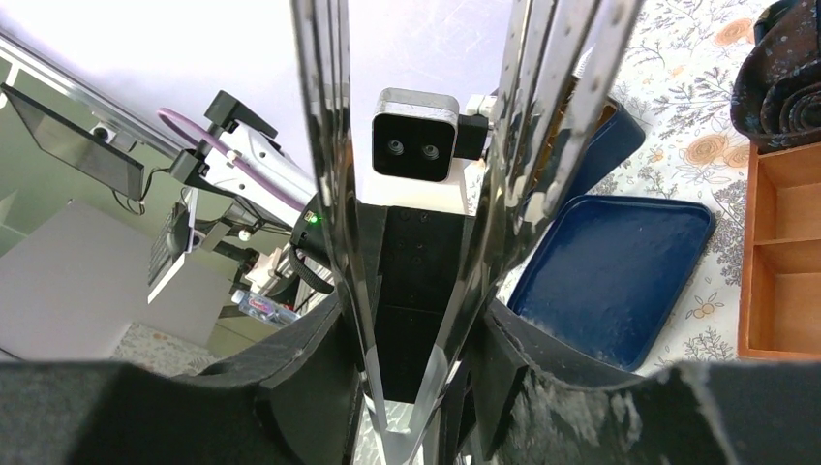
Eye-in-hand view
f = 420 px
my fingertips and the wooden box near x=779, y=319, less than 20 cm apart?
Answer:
no
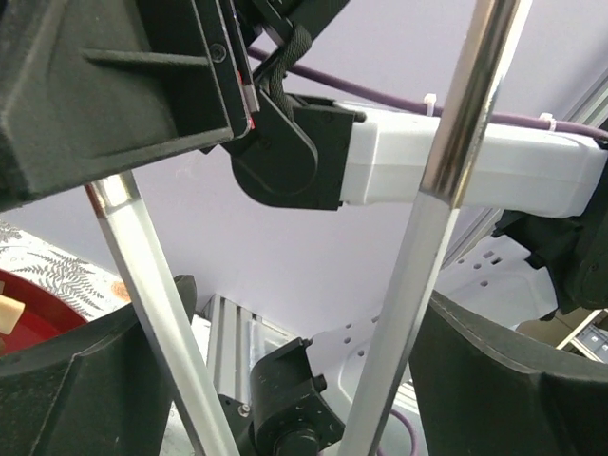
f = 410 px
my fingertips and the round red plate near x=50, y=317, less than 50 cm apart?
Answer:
yes
